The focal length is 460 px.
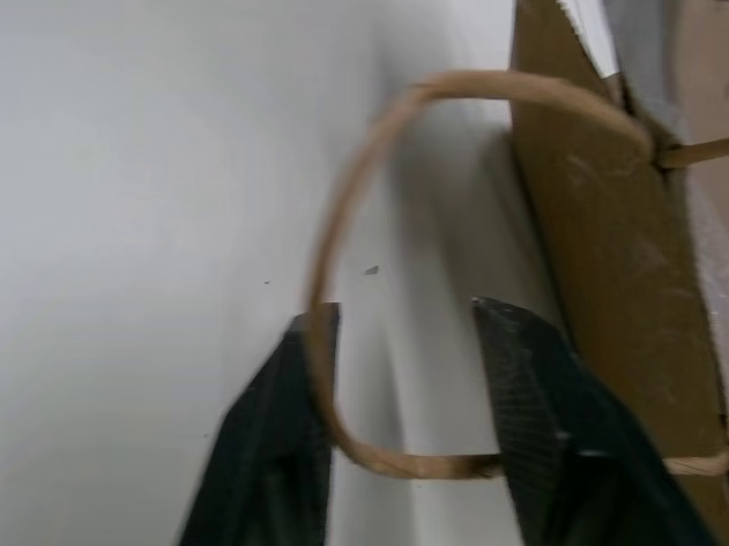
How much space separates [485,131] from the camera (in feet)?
0.683

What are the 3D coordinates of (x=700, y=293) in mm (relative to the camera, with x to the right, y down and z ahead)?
(68, 4, 92)

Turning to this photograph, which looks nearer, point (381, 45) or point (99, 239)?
point (99, 239)

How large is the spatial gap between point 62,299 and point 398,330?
0.088 metres

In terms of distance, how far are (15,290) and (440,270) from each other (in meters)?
0.121

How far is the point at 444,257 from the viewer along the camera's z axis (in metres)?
0.165

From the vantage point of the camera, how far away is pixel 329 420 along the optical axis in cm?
7.1

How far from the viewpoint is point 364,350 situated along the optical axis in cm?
13.0

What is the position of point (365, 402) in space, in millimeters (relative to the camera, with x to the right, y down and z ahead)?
(0, 35, 124)

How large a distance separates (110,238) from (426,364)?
3.72 inches

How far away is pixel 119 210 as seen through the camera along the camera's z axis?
0.110m

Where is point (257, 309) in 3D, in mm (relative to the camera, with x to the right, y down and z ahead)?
(-28, 10, 119)

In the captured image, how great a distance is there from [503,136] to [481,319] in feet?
0.491

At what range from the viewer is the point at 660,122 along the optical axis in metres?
0.096

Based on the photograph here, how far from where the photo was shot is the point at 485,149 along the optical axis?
8.01 inches

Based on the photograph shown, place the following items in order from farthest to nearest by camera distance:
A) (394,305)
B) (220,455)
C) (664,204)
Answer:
(394,305) > (664,204) > (220,455)

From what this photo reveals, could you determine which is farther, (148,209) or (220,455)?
(148,209)

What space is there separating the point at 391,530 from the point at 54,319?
0.297 ft

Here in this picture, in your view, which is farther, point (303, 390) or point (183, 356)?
point (183, 356)

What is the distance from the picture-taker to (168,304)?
10.8 centimetres

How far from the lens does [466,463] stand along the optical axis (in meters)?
0.085

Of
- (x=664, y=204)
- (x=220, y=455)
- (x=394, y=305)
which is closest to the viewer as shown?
(x=220, y=455)
